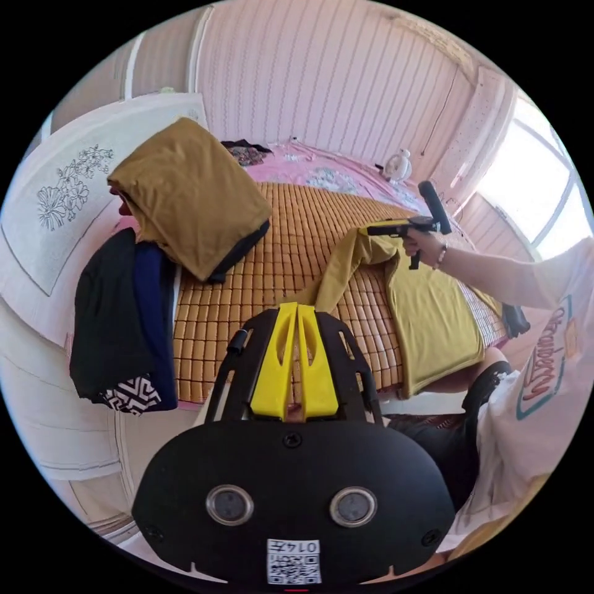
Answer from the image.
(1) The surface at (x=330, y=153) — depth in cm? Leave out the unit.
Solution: 116.8
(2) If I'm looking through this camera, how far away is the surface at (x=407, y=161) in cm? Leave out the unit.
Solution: 85.7
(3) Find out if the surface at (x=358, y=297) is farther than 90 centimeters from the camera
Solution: No
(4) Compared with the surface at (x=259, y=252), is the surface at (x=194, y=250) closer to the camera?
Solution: Yes
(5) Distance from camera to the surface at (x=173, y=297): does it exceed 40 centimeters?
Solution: No
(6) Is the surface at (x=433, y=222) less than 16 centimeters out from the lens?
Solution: No
